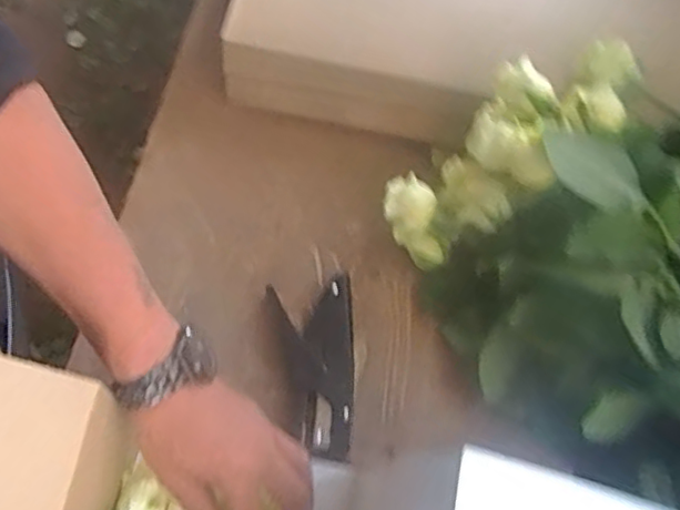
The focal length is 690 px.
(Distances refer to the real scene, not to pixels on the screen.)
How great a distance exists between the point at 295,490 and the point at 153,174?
1.092 ft

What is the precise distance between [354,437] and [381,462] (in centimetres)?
3.1

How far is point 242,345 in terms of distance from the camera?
589 millimetres

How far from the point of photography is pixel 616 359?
513mm

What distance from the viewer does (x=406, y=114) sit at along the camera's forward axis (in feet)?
2.184

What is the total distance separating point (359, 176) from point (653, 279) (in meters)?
0.275

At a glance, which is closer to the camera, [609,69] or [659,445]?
[659,445]

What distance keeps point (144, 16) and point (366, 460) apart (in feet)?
4.407

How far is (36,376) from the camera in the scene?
379 millimetres

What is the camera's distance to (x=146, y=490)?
1.559 ft

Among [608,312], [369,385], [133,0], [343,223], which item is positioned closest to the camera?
[608,312]

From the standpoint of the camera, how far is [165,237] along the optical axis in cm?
63.0

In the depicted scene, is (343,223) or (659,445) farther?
(343,223)

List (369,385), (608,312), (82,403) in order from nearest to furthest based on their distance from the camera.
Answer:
(82,403) < (608,312) < (369,385)

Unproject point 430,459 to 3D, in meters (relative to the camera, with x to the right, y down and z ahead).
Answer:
(0.071, 0.160, 0.540)

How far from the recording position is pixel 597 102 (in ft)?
1.795

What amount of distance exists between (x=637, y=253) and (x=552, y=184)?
0.269 ft

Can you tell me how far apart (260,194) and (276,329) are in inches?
5.57

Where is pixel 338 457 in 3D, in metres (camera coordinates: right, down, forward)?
(-0.001, 0.160, 0.543)

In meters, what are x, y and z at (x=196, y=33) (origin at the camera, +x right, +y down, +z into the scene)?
(-0.151, -0.233, 0.716)

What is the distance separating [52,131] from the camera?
0.405 meters

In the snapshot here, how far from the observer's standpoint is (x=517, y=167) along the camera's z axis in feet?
1.776

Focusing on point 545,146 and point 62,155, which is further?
point 545,146
